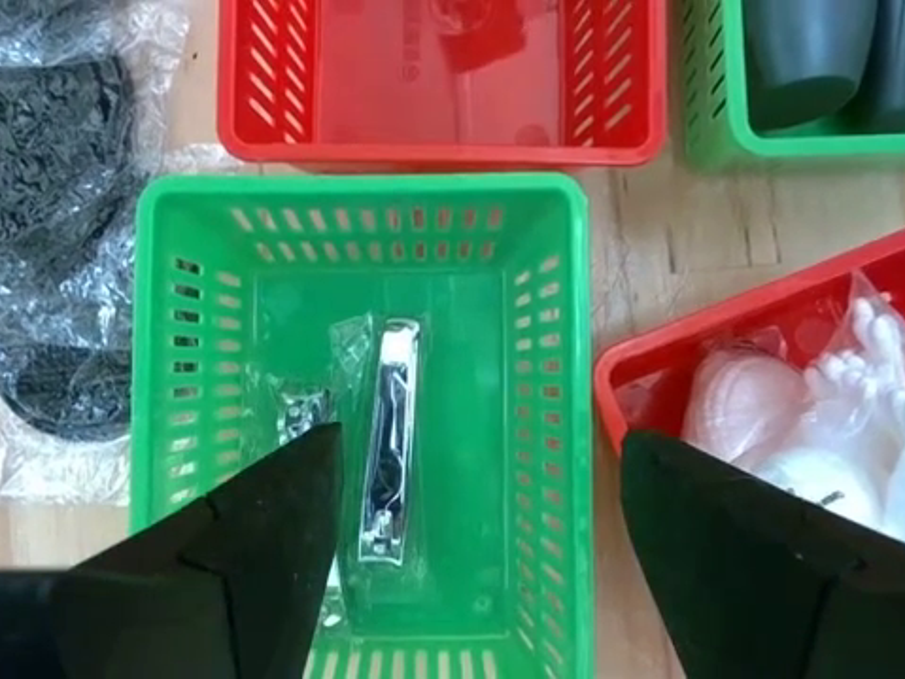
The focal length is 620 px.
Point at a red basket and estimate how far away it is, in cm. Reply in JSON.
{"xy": [392, 82], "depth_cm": 21.1}
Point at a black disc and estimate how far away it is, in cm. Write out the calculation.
Pixel: (17, 180)
Edges: (9, 69), (21, 278)
Size in the image = √((21 - 9)² + (278 - 69)²) = 209 px
Real size ≈ 7.0 cm
Distance from the camera = focal length × real size / size in the image = 620 × 7.0 / 209 = 20.8 cm
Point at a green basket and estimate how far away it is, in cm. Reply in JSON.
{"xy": [274, 254], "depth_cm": 19.4}
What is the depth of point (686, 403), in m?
0.202
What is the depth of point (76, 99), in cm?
20.2
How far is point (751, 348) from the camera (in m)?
0.182
